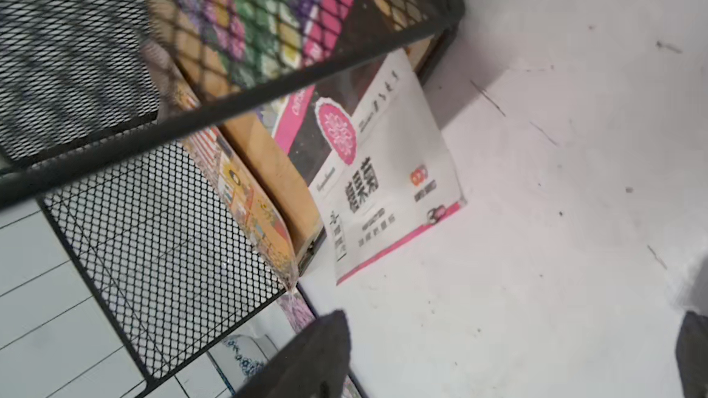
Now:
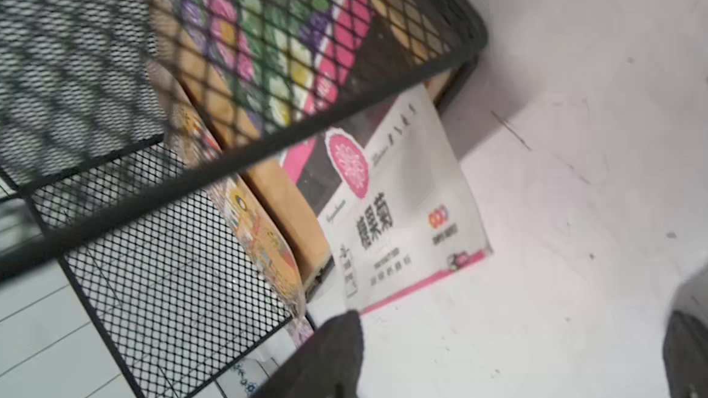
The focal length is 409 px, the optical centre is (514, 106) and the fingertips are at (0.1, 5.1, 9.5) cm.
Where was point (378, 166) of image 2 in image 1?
[365, 133]
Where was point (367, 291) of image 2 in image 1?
[356, 252]
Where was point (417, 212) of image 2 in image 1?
[400, 173]
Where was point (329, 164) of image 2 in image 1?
[318, 133]
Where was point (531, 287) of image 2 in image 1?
[507, 244]
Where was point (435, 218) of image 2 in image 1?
[416, 176]
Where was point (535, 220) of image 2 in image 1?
[510, 181]
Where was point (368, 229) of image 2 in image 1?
[356, 193]
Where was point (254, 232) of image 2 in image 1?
[248, 206]
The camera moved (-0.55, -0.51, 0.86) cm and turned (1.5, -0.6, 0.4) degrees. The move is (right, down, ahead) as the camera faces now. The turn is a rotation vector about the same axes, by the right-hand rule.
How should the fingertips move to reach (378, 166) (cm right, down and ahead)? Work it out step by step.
In image 1: (365, 133)
Lens distortion: small
Without the rotation = (365, 133) rotated by (-1.5, 0.6, -0.4) degrees = (370, 145)
Parallax in y = 145 - 166 = -21 px
Pixels from centre = 145 - 106 = 39 px
Depth = (focal length * move down - pixels from centre * move ahead) / parallax = (409 * (-0.51) - 39 * 0.86) / (-21) = (-208.59 - 33.54) / (-21) = -242.13 / (-21) = 11.5 cm
Right of the camera = (x - centre x) * depth / focal length = (378 - 514) * 11.5 / 409 = -3.8 cm
Down from the camera = (y - centre y) * depth / focal length = (166 - 106) * 11.5 / 409 = 1.7 cm
From the fingertips = (right, down, depth) - fingertips = (-3.8, 1.7, 11.5) - (0.1, 5.1, 9.5) = (-3.9, -3.4, 2.0) cm
Between the fingers? no
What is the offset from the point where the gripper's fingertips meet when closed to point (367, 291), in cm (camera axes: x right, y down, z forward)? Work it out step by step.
In image 1: (356, 252)
Lens distortion: small
Without the rotation = (356, 252) rotated by (-1.5, 0.6, -0.4) degrees = (360, 265)
Parallax in y = 265 - 291 = -26 px
Pixels from centre = 265 - 106 = 159 px
Depth = (focal length * move down - pixels from centre * move ahead) / parallax = (409 * (-0.51) - 159 * 0.86) / (-26) = (-208.59 - 136.74) / (-26) = -345.33 / (-26) = 13.3 cm
Right of the camera: about -4.8 cm
Down from the camera: about 5.6 cm
From the fingertips = (right, down, depth) - fingertips = (-4.8, 5.6, 13.3) - (0.1, 5.1, 9.5) = (-4.9, 0.5, 3.8) cm
Between the fingers? no
